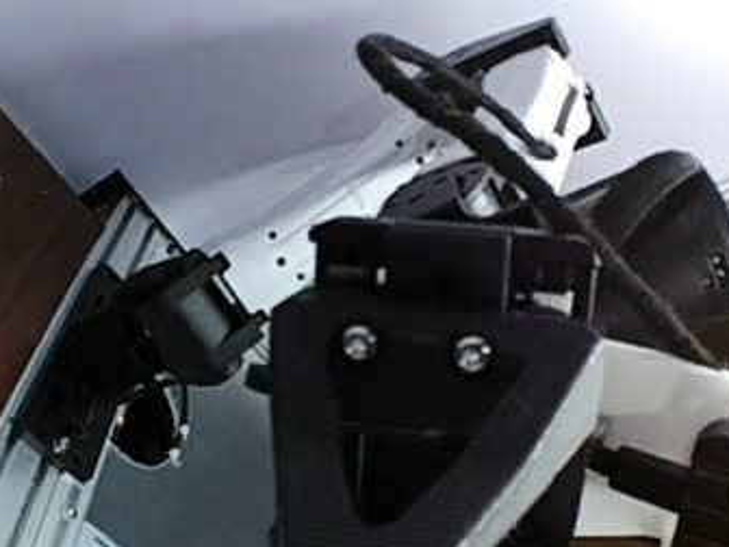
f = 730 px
Prompt: Is pixel x=87, y=456 less than 60 cm from the camera? Write 1 for yes and 0 for no.
Response: 1

Prompt: What depth would a depth sensor at the camera report for pixel x=209, y=33, in centimeters? Leave out the unit.
Response: 60.2

Prompt: Can you tell me which is farther away, pixel x=350, y=268 or pixel x=630, y=242?
Response: pixel x=630, y=242

Prompt: From the camera, how far is pixel x=421, y=148, in centimeters? Leave out the unit.
Response: 50.2

